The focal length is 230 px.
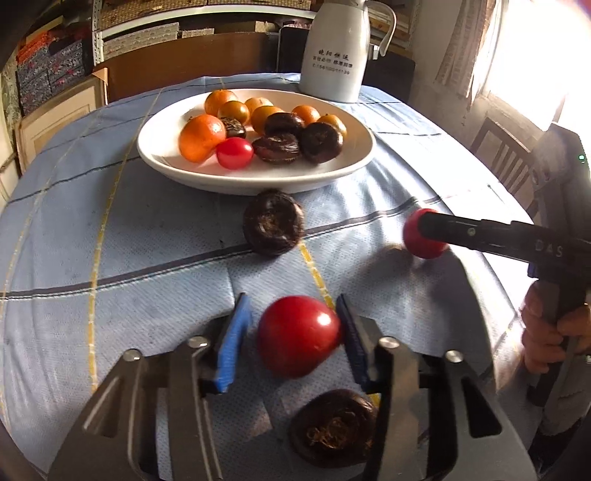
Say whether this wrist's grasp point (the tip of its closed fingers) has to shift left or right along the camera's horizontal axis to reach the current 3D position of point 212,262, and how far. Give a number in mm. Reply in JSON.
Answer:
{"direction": "left", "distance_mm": 51}

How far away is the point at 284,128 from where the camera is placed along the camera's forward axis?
20.1 cm

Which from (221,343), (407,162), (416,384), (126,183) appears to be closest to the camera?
(416,384)

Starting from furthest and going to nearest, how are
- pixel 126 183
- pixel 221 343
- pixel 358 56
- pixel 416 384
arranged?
pixel 358 56, pixel 126 183, pixel 221 343, pixel 416 384

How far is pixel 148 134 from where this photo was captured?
0.180 m

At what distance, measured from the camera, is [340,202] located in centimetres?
19.5

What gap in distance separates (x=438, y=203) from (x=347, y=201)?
0.125 meters

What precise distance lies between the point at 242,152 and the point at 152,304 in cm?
13.5

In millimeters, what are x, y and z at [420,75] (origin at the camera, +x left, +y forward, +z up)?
(-896, 1069, 1173)

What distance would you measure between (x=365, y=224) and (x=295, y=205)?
0.230ft

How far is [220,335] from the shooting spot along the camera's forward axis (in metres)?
0.083

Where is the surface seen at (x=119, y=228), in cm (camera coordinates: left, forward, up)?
(14.1, 14.7, 1.3)

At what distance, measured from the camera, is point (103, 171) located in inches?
7.50

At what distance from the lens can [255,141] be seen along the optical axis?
0.187 meters

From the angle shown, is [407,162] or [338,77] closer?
[407,162]

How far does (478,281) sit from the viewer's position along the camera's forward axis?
158 millimetres

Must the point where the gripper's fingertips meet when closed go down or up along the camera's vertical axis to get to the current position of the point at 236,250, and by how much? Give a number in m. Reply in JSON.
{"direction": "up", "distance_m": 0.030}

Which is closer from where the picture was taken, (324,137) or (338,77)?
(324,137)

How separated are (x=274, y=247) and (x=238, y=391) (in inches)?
3.45

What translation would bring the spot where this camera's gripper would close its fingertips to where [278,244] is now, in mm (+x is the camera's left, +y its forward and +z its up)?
(8, 11, 35)

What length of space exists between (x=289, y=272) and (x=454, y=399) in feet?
0.386

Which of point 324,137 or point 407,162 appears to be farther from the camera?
point 407,162

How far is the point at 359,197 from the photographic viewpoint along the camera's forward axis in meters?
0.204

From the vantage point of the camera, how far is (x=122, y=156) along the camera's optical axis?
0.210 m

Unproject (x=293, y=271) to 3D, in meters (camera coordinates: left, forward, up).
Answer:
(-0.001, 0.146, -0.018)

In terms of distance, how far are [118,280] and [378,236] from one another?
199mm

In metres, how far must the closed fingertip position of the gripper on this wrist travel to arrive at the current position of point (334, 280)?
0.033
